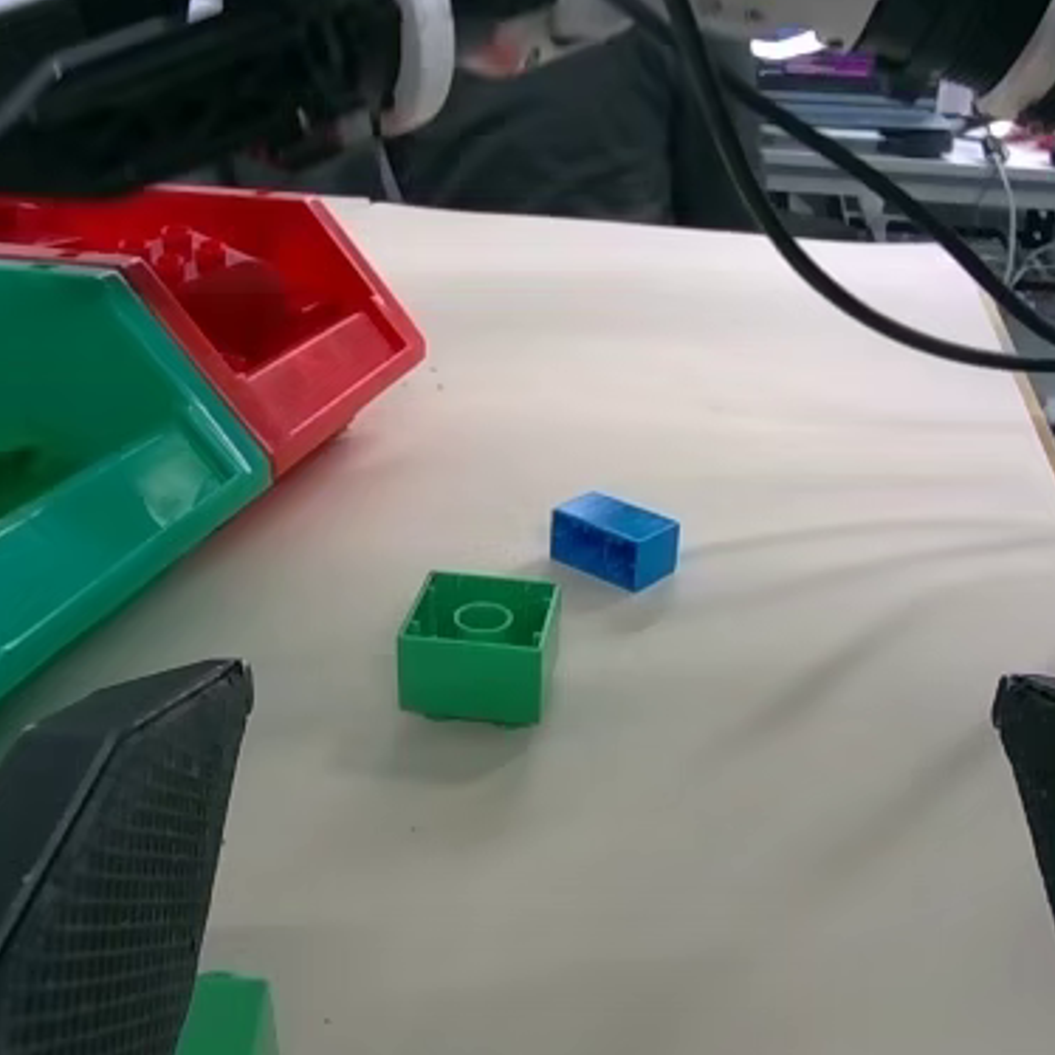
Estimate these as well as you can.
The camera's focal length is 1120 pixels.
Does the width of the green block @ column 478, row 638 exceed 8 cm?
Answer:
No.
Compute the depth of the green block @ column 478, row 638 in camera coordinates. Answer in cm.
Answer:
It's roughly 25 cm from the lens.
